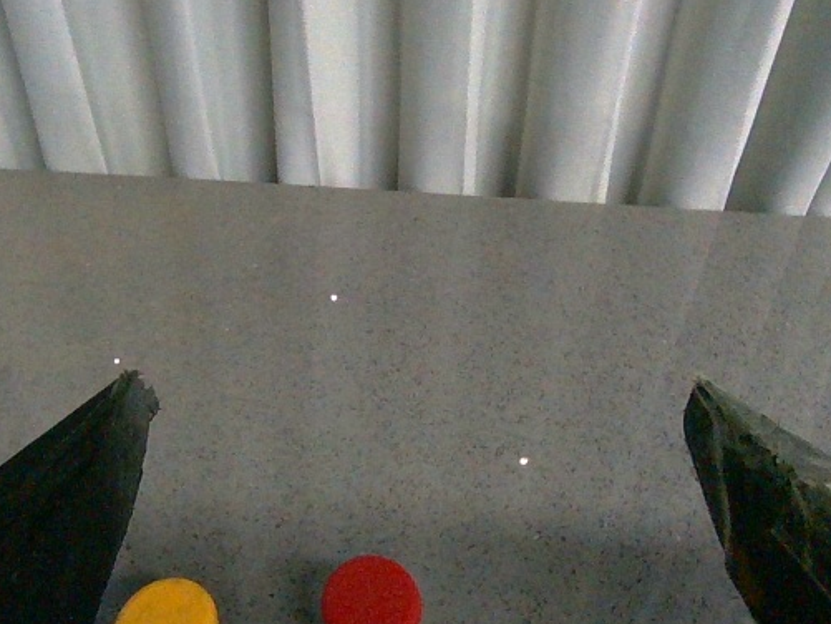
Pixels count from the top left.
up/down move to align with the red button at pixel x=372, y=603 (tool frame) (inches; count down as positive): 6.5
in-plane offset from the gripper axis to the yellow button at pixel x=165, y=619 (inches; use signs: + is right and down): (-3.1, 6.6)
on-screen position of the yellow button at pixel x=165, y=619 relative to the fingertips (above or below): below
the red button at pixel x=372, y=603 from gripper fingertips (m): 0.179
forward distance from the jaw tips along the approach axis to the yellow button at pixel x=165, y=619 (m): 0.067
